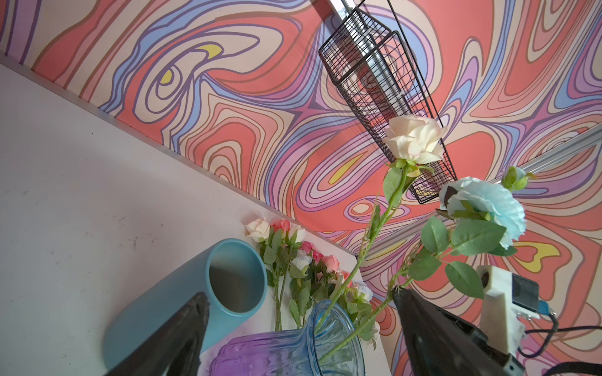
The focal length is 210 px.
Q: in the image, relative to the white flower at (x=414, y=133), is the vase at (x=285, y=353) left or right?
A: Left
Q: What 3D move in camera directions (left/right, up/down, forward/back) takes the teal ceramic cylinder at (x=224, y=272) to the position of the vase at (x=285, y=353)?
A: Right by 6.9cm, down by 10.1cm, forward by 1.8cm
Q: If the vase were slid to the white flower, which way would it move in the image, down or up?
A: Up
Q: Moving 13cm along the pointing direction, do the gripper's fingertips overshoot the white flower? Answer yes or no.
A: No
